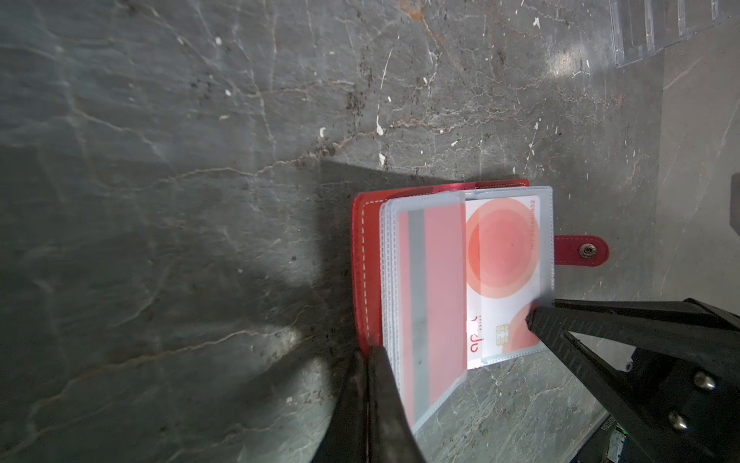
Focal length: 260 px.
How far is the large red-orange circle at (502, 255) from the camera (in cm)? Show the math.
Actual size ~ 5.3 cm
Edges: (502, 198), (503, 297)
Size in the image = sqrt((503 - 502)**2 + (297 - 198)**2) = 99 px
Distance from the camera = focal length * actual size / size in the image = 260 * 5.3 / 99 = 13.9 cm
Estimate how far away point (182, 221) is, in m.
0.078
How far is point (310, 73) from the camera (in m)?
0.099
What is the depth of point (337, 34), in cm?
10.4
